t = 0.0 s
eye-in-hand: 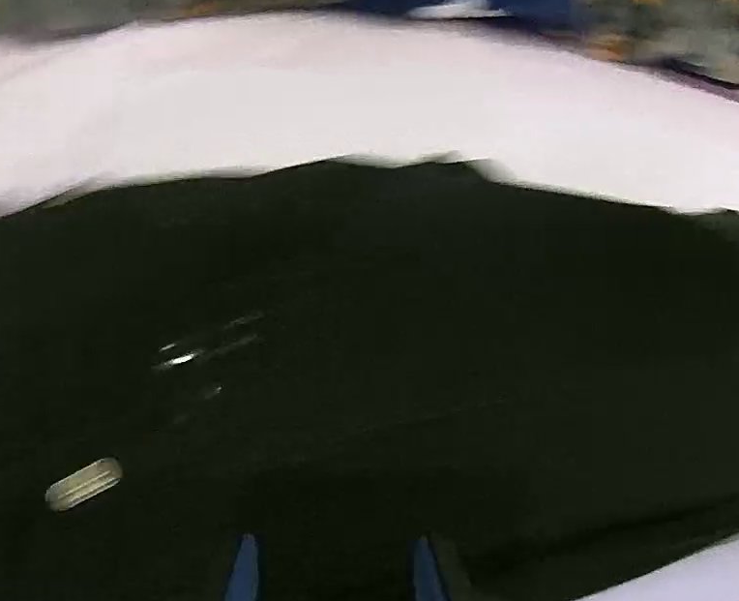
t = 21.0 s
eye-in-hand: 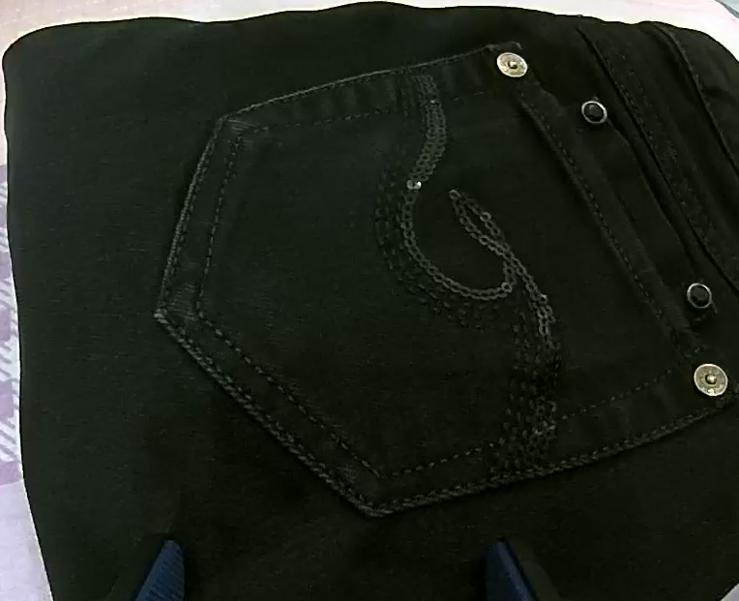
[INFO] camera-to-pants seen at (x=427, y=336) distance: 0.137 m
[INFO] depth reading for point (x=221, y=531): 0.112 m
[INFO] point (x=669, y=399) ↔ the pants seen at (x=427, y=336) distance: 0.066 m
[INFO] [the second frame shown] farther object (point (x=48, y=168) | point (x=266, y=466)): Point (x=48, y=168)
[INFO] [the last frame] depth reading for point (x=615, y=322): 0.145 m
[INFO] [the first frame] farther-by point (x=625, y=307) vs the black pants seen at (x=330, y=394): 0.076 m
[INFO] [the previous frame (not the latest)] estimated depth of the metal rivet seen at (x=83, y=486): 0.183 m
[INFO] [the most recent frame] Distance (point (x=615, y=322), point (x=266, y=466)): 0.094 m
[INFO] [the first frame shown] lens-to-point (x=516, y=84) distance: 0.454 m
